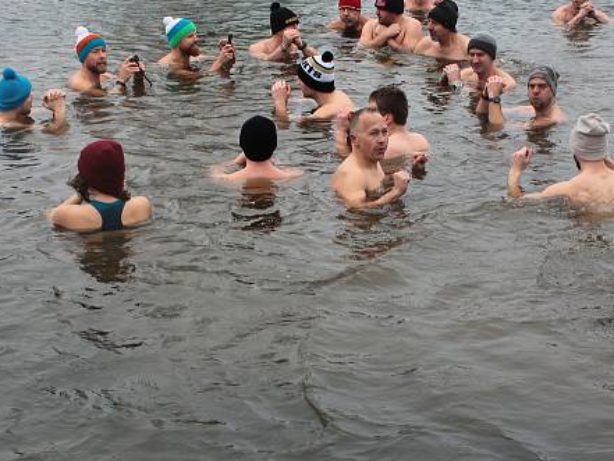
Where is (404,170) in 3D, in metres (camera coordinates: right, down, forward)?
(1.08, -0.66, 11.58)

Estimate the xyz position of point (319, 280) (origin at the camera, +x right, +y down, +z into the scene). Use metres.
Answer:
(0.11, 0.44, 9.20)

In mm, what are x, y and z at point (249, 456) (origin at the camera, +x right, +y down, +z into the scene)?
(-360, 1422, 6552)

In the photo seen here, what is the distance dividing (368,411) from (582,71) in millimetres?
11283

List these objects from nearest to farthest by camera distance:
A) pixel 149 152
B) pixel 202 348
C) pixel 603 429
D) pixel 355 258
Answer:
pixel 603 429, pixel 202 348, pixel 355 258, pixel 149 152

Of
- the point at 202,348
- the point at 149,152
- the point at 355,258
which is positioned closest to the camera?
the point at 202,348

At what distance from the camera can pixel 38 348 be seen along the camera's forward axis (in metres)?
8.08

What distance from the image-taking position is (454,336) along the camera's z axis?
8.09m

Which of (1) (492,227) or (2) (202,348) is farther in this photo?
(1) (492,227)

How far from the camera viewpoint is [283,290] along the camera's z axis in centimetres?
903

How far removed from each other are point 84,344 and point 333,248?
108 inches

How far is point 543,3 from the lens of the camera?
22452 mm

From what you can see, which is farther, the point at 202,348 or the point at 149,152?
the point at 149,152

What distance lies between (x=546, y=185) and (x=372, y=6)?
37.9ft

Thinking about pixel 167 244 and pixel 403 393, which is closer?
pixel 403 393

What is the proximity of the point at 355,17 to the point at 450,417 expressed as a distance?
1357 cm

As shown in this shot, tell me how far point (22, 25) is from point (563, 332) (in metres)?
15.0

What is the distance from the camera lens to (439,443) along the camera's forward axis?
6.65m

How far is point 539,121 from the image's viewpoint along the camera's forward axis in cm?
1358

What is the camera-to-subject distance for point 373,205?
1077 cm

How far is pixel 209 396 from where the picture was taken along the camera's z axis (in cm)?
731

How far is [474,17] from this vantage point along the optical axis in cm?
2104

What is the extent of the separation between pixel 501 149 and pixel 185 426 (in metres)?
7.16
